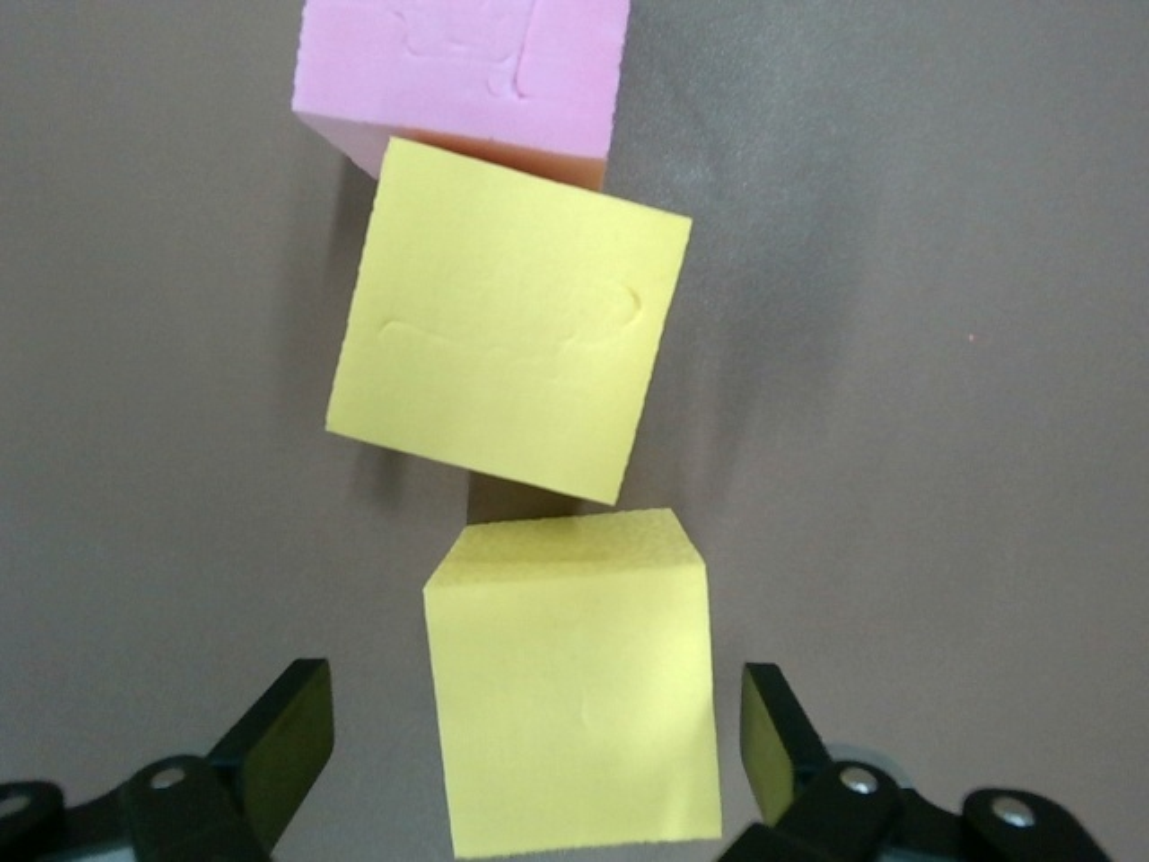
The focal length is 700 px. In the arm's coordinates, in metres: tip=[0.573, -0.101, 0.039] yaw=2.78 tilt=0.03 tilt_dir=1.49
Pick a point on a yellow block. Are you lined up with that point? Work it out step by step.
Yellow block: at (571, 676)
Going straight down, the gripper lands at: (536, 701)
Gap right in the picture ~ 0.009 m
Gap up in the picture ~ 0.013 m
Picture right, in the arm's axes = (cos(yaw), sin(yaw)) = (cos(2.78), sin(2.78)) = (-0.935, 0.354)
Picture up, in the arm's axes = (-sin(yaw), cos(yaw)) = (-0.354, -0.935)
Move = gap right * picture right + gap up * picture up = 0.009 * (-0.935, 0.354) + 0.013 * (-0.354, -0.935) = (-0.013, -0.009) m
New position = tip + move = (0.573, -0.101) + (-0.013, -0.009) = (0.560, -0.110) m
Distance to move = sqrt((-0.013)**2 + (-0.009)**2) = 0.016 m
Lined up (within 0.02 m)? 0.016 < 0.02, so yes
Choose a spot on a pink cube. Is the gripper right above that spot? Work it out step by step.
Pink cube: at (469, 70)
Going straight down, the gripper lands at: (536, 701)
Gap right in the picture ~ -0.009 m
Gap up in the picture ~ 0.137 m
Picture right, in the arm's axes = (cos(yaw), sin(yaw)) = (cos(2.78), sin(2.78)) = (-0.935, 0.354)
Picture up, in the arm's axes = (-sin(yaw), cos(yaw)) = (-0.354, -0.935)
Move = gap right * picture right + gap up * picture up = -0.009 * (-0.935, 0.354) + 0.137 * (-0.354, -0.935) = (-0.040, -0.131) m
New position = tip + move = (0.573, -0.101) + (-0.040, -0.131) = (0.533, -0.232) m
Distance to move = sqrt((-0.040)**2 + (-0.131)**2) = 0.137 m
Lined up (within 0.02 m)? 0.137 >= 0.02, so no
